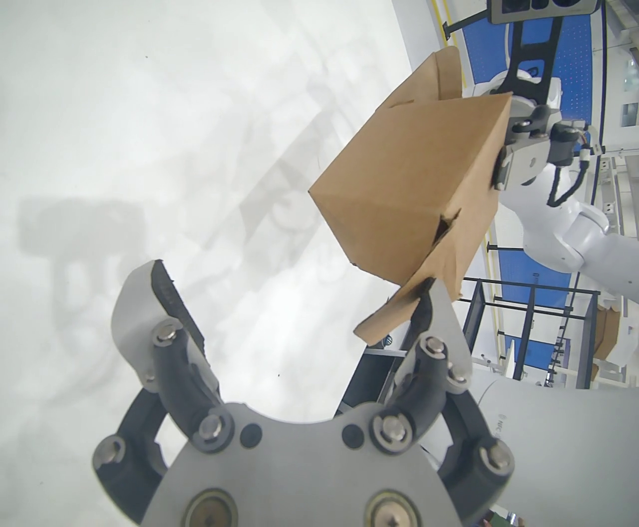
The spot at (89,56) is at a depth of 13.8 centimetres.
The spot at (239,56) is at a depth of 21.1 centimetres.
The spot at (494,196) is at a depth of 13.6 centimetres.
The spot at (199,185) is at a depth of 20.0 centimetres.
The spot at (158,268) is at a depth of 10.1 centimetres.
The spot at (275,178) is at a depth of 25.5 centimetres.
